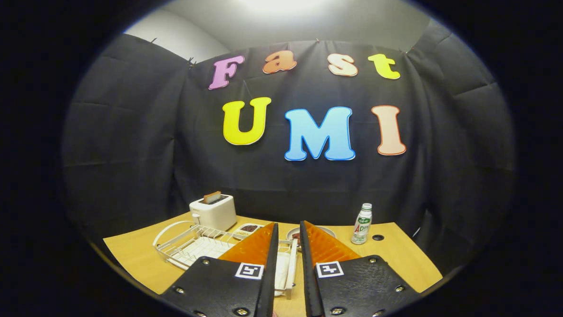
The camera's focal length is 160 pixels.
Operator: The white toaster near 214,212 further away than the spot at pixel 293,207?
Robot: no
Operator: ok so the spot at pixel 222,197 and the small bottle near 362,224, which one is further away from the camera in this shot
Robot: the spot at pixel 222,197
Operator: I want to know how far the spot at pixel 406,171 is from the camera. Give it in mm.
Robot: 624 millimetres
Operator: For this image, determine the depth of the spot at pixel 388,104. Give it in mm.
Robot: 662 millimetres
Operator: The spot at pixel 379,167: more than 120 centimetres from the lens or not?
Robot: no
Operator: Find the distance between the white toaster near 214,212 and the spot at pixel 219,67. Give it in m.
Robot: 1.081 metres
